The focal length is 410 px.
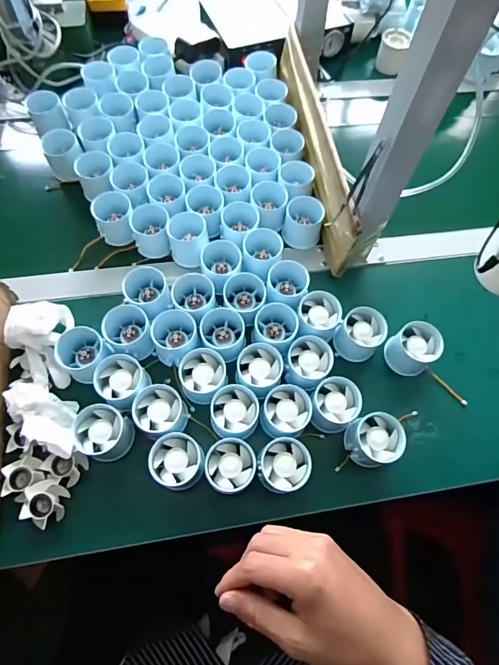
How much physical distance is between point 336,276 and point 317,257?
4.2cm

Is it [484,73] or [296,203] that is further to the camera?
[484,73]

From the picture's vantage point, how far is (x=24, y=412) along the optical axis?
444 mm

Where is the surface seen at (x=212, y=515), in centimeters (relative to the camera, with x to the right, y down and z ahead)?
(-4.1, 20.5, 46.7)

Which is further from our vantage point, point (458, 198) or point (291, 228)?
point (458, 198)

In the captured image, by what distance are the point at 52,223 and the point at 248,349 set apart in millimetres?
658

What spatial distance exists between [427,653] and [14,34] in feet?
3.012

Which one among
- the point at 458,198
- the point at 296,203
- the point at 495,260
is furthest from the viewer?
the point at 458,198

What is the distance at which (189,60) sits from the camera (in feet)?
2.188

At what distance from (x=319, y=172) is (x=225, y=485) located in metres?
0.418

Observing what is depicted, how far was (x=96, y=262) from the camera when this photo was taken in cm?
57.9

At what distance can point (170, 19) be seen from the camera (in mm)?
764

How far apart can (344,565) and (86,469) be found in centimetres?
29.3

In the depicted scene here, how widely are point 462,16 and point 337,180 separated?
0.239 meters

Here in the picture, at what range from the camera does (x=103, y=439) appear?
438mm

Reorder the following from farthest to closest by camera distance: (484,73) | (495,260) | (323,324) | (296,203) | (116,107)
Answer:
(484,73) > (116,107) > (296,203) > (323,324) > (495,260)

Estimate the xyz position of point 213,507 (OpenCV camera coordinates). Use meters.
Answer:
(-0.040, 0.198, 0.468)

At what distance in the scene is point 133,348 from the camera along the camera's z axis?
1.596ft

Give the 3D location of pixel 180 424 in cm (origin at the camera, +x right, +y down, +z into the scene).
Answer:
(-8.0, 10.5, 47.4)

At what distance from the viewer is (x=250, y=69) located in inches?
25.90

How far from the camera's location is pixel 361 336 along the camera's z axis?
489mm

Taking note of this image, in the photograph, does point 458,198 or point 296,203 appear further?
point 458,198

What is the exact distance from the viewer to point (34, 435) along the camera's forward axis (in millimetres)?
442
